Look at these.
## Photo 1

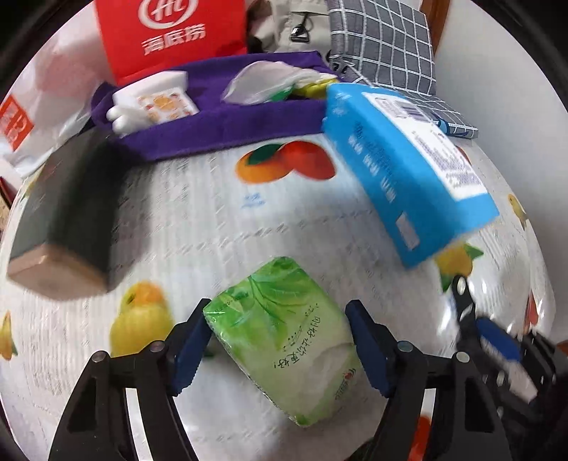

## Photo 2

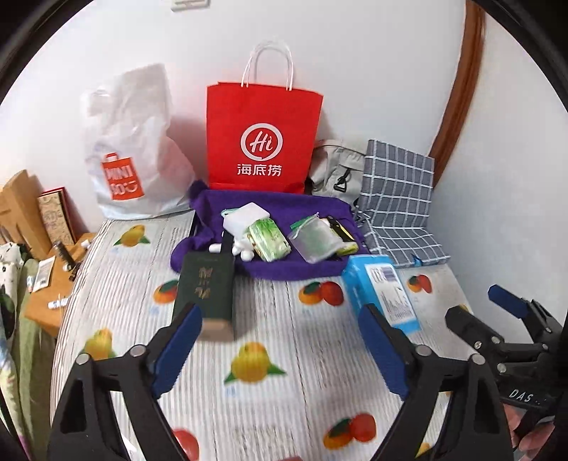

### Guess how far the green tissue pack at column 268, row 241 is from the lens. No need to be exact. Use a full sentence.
The camera is separated from the green tissue pack at column 268, row 241 by 371 millimeters.

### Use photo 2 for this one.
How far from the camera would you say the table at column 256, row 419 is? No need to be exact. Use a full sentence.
The range from the camera to the table at column 256, row 419 is 215 millimeters.

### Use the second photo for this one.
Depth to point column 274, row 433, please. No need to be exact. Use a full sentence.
The depth of point column 274, row 433 is 203 millimeters.

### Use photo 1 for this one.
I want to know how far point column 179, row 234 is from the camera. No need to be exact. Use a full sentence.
Seen from the camera, point column 179, row 234 lies at a depth of 138 millimeters.

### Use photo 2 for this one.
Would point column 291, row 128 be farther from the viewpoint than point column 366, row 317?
yes

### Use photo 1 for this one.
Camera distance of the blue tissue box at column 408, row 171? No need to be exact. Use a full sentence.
Along the camera's viewing axis, the blue tissue box at column 408, row 171 is 103 millimeters out.

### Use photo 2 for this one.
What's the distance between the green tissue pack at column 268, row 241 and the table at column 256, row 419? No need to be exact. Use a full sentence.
The real-world distance between the green tissue pack at column 268, row 241 and the table at column 256, row 419 is approximately 278 millimeters.

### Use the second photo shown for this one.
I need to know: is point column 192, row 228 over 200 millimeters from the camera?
yes

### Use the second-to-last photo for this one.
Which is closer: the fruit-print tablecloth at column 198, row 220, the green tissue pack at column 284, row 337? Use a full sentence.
When the fruit-print tablecloth at column 198, row 220 and the green tissue pack at column 284, row 337 are compared by distance to the camera, the closer is the green tissue pack.

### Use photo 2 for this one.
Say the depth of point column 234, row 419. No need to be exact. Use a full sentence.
The z-distance from the camera to point column 234, row 419 is 210 millimeters.

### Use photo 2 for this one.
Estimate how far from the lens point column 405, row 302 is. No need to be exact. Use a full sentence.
Point column 405, row 302 appears at a camera distance of 308 millimeters.

